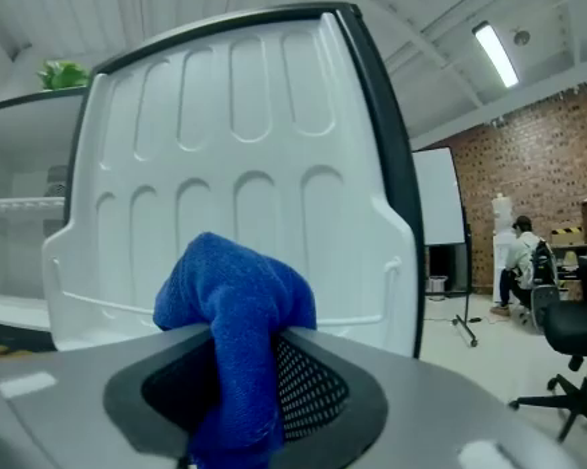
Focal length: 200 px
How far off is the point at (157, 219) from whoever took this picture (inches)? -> 6.8
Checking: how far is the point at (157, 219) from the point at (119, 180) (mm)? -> 77
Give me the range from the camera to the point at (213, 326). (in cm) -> 8.2
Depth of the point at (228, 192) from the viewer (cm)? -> 17.2
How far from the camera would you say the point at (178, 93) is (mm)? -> 175
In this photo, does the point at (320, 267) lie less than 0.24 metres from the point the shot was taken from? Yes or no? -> Yes.
